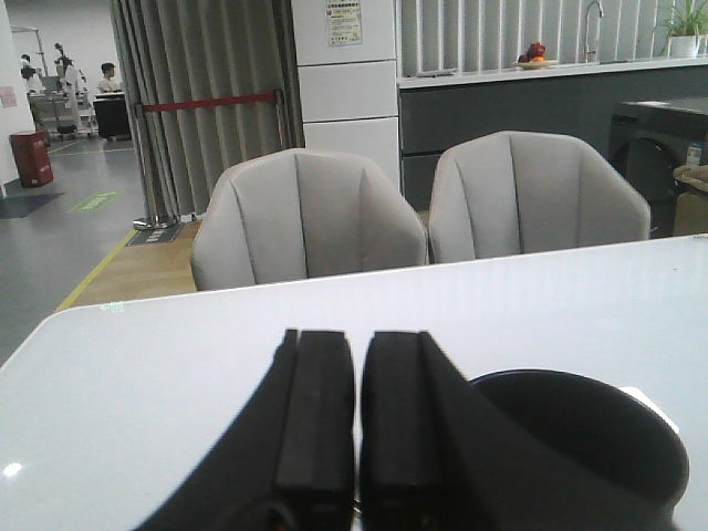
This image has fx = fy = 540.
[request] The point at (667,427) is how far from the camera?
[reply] roughly 39.2 centimetres
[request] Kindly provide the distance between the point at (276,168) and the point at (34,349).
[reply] roughly 60.8 centimetres
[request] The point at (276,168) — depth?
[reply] roughly 120.8 centimetres
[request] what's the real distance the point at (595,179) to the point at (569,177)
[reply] roughly 5.6 centimetres
